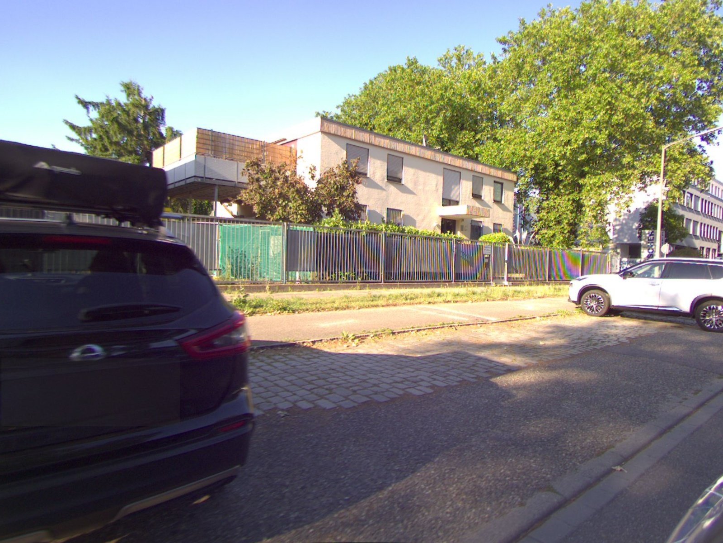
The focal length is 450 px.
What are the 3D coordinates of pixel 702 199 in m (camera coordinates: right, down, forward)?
(46.90, -9.46, 61.75)

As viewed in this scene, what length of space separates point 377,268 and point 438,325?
25.6 feet

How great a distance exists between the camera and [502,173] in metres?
30.0

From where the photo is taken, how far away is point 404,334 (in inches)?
320

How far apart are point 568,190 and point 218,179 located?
81.8ft

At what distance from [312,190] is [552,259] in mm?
14730

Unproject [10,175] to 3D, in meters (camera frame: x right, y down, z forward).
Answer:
(-1.76, -0.46, 2.24)

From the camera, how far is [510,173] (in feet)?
100

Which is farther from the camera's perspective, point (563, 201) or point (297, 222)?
point (563, 201)

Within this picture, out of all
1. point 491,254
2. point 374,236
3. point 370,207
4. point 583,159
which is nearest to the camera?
point 374,236

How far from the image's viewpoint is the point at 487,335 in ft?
27.7

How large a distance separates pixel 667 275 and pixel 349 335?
9.01 meters

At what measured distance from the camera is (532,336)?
28.2ft

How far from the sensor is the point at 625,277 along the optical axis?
1216 cm

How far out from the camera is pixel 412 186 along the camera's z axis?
24.6m

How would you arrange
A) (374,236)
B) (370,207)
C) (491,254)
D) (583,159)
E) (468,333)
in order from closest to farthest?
1. (468,333)
2. (374,236)
3. (491,254)
4. (370,207)
5. (583,159)

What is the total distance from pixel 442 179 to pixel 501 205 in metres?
6.42

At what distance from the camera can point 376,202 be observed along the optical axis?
2292 cm

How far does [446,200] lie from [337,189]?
11914 mm

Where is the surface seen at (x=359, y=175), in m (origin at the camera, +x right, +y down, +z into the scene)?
(-0.07, -3.81, 18.43)

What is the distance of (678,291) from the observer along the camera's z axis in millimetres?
11245

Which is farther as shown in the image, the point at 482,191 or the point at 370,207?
the point at 482,191

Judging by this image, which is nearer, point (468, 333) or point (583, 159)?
point (468, 333)
